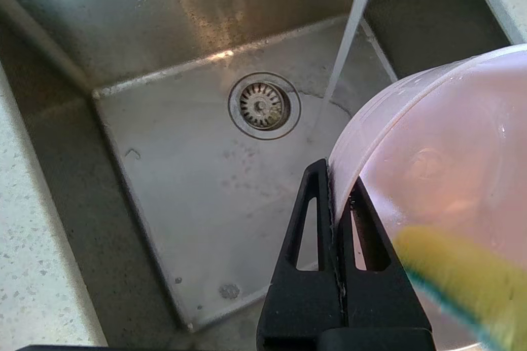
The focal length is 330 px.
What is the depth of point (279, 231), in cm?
48.8
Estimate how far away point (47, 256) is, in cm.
23.5
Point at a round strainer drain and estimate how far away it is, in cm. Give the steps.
Pixel: (265, 99)
Edge pixels: (228, 105), (300, 105)
Size in the image = 300 - 228 = 72 px
Actual size ~ 11.6 cm
Distance from the camera = focal length * actual size / size in the image = 330 * 11.6 / 72 = 53.2 cm
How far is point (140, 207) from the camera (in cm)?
46.7
